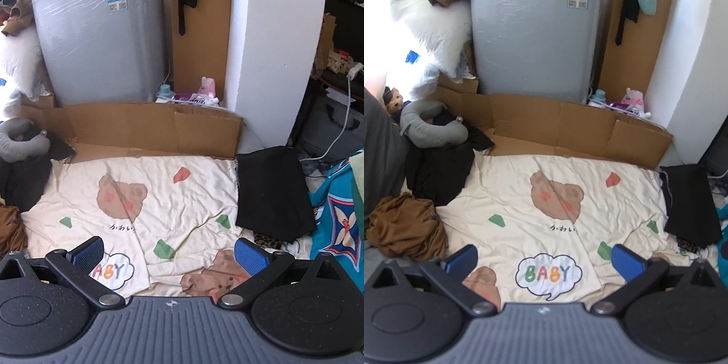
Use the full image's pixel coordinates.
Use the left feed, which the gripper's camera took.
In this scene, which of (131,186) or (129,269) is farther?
(131,186)

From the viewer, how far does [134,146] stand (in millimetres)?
903

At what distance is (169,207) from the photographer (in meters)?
0.688

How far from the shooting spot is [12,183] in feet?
2.166

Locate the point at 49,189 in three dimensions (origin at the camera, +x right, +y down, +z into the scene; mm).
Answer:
(-528, 24, 713)

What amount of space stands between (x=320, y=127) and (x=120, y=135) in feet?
3.039

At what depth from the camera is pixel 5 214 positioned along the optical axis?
1.823ft

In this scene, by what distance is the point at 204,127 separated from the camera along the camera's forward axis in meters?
0.722

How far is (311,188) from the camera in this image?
73.0 centimetres

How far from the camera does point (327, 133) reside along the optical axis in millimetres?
796

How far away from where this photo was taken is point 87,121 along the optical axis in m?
0.841

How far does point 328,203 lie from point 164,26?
3.239 feet

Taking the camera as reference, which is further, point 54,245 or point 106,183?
point 106,183

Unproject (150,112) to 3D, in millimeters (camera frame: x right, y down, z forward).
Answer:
(-117, -262, 745)

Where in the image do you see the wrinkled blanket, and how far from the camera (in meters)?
(174, 196), 0.720 meters

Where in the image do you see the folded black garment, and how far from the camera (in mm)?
[270,193], 626 mm

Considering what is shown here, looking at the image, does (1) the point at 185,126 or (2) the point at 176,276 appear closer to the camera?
(2) the point at 176,276

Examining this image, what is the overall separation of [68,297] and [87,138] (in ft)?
3.279

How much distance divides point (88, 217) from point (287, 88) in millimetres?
813

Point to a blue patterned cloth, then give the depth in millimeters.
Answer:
[337, 218], 449 millimeters
